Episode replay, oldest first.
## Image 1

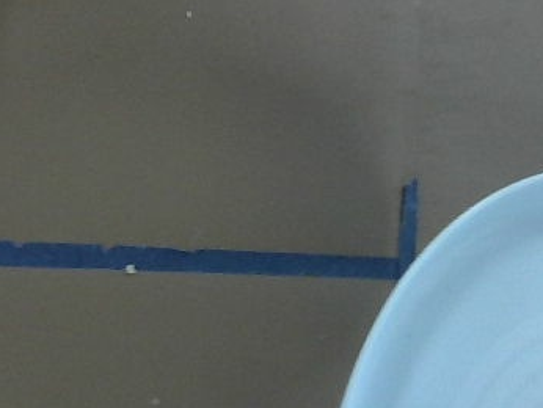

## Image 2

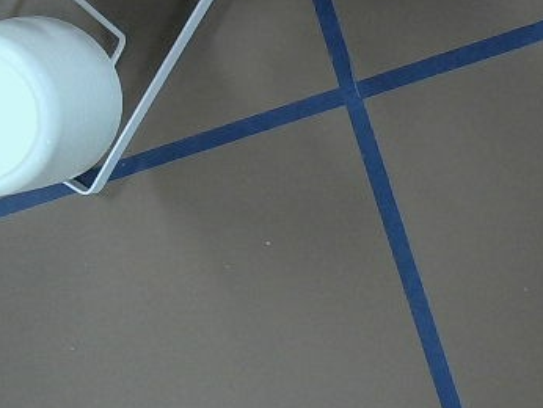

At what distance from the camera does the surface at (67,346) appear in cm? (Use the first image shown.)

28.7 cm.

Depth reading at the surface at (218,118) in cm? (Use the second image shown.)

40.1 cm.

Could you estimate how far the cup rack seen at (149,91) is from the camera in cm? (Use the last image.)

40.0 cm.

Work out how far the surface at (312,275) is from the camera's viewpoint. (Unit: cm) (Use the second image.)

39.9 cm.

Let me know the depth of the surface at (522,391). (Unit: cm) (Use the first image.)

20.4 cm.

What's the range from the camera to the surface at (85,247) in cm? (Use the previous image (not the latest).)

29.1 cm.

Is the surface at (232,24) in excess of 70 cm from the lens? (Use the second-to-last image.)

No.

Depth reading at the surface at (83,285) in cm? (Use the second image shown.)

41.8 cm.

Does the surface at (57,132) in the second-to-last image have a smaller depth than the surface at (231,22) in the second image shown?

Yes.

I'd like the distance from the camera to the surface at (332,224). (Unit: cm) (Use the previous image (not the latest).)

32.5 cm.

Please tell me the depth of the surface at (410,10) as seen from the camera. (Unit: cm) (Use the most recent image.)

38.3 cm.

